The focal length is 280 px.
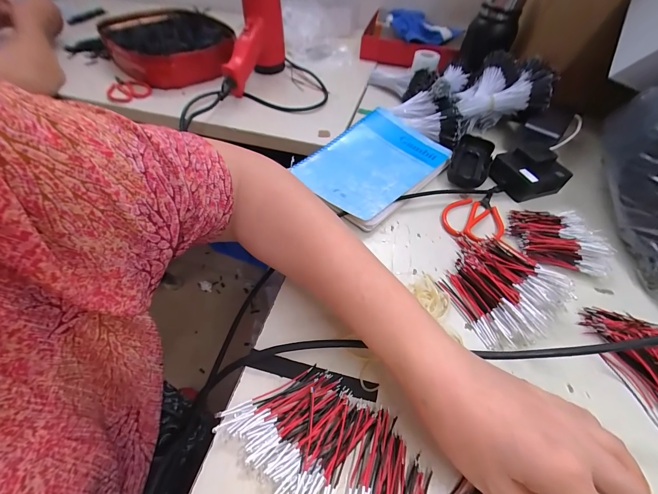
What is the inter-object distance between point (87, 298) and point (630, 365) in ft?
1.47

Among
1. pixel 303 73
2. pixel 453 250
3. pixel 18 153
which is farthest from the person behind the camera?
pixel 303 73

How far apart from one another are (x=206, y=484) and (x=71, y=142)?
237mm

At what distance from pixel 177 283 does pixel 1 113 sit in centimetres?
105.9

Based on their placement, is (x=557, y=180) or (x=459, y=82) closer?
(x=557, y=180)

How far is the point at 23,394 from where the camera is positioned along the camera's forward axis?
0.544 ft

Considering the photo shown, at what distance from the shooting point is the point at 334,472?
20.2 centimetres

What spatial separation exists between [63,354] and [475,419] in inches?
11.14

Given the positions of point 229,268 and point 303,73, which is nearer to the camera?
point 303,73

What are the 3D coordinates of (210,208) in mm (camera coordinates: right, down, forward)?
(-91, -30, 214)

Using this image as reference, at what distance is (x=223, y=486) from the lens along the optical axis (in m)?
0.20

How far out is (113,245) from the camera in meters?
0.18

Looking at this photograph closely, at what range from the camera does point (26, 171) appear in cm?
14.1

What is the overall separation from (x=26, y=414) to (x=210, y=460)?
0.12m

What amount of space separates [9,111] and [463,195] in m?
0.43

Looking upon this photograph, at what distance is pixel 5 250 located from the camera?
0.463 ft

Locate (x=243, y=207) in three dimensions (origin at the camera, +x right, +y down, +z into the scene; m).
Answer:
(-0.070, -0.032, 0.229)

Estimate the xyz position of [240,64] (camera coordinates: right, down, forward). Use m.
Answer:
(-0.145, -0.298, 0.457)

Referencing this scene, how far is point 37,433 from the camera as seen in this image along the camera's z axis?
17.4 centimetres

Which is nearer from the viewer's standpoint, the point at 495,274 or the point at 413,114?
the point at 495,274

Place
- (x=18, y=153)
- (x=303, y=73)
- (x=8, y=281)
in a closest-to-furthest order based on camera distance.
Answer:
(x=18, y=153)
(x=8, y=281)
(x=303, y=73)

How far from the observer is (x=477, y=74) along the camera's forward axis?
20.26 inches

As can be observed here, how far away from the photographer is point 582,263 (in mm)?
317
